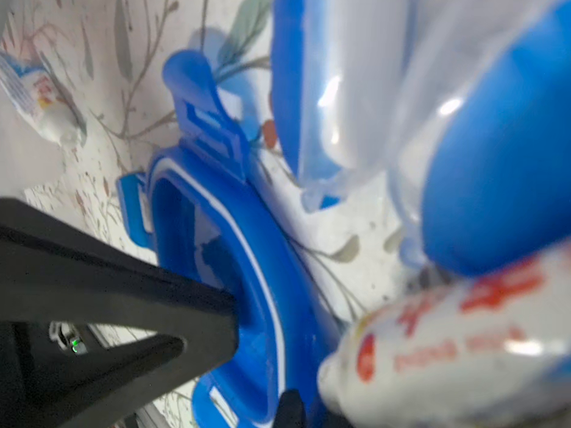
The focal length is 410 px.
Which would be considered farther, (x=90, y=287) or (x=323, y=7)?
(x=90, y=287)

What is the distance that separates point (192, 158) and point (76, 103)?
14.1 cm

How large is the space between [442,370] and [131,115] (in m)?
0.15

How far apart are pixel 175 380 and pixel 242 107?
0.07 m

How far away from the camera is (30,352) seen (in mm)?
115

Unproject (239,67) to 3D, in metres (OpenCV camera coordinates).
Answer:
(-0.010, -0.032, 0.094)

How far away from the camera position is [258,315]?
11.9cm

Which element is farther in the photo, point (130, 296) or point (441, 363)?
point (130, 296)

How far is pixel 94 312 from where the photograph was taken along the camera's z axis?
10.6 centimetres

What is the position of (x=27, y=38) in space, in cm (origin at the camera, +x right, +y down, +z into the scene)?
(-16.5, -10.6, 26.8)

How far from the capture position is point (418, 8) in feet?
0.17

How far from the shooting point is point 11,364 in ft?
0.36

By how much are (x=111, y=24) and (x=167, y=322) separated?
0.336ft

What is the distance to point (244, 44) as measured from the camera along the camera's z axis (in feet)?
0.29

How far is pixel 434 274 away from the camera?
6.8 cm

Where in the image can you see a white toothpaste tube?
(462, 364)

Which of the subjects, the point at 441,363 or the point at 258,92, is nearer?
the point at 441,363

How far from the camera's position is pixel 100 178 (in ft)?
0.74
